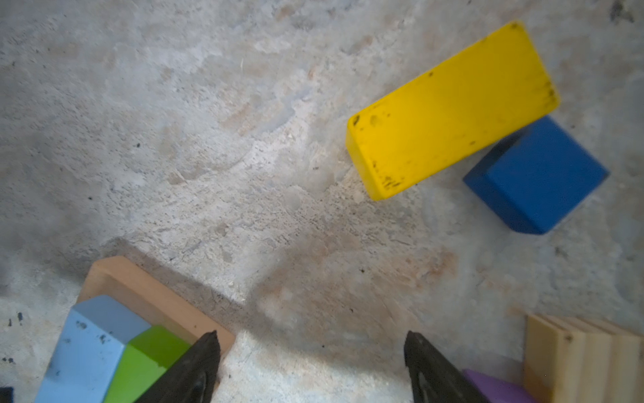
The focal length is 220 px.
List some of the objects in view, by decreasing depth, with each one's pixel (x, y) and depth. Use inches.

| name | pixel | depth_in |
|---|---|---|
| light wooden block | [117, 277] | 4.2 |
| light blue block | [96, 331] | 3.6 |
| green block | [150, 354] | 3.5 |
| light wooden block | [554, 348] | 3.3 |
| blue cube | [536, 175] | 3.2 |
| yellow rectangular block | [499, 85] | 2.8 |

